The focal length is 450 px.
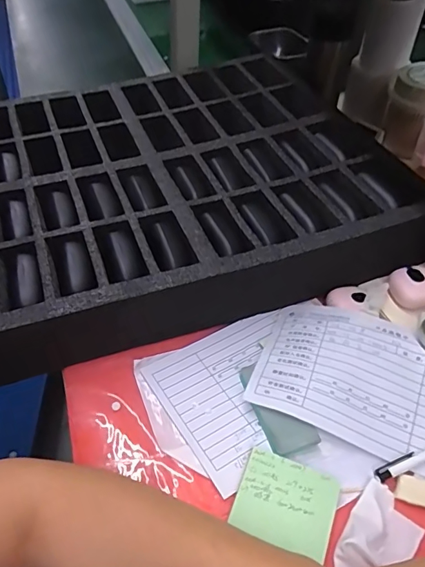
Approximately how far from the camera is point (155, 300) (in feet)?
1.357

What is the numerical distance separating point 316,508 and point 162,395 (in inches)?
6.47

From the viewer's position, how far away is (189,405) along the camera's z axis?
41.4cm

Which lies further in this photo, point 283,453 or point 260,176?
point 260,176

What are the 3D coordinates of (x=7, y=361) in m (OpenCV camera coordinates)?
(-0.189, 0.073, 0.392)

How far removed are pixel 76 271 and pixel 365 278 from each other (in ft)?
1.054

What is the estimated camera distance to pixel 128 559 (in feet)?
0.907

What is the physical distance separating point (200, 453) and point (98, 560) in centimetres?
12.8

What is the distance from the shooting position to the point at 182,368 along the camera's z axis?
443mm

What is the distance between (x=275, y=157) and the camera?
1.893 ft

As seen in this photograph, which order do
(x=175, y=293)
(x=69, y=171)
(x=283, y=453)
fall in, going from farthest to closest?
1. (x=69, y=171)
2. (x=175, y=293)
3. (x=283, y=453)

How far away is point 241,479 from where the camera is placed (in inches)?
14.42

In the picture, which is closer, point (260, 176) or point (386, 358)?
point (386, 358)

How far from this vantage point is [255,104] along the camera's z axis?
0.664m

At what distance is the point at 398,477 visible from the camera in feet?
1.257

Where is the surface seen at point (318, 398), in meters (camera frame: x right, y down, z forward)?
(0.095, 0.106, 0.409)

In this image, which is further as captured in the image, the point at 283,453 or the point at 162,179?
the point at 162,179

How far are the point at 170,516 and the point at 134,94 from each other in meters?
0.621

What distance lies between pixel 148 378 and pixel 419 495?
25.5 centimetres

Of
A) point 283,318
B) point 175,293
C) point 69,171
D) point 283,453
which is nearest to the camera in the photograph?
point 283,453

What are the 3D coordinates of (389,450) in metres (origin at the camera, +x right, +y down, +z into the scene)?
(0.153, 0.148, 0.395)

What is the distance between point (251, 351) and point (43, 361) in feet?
0.682

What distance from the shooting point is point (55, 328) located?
38.9 cm
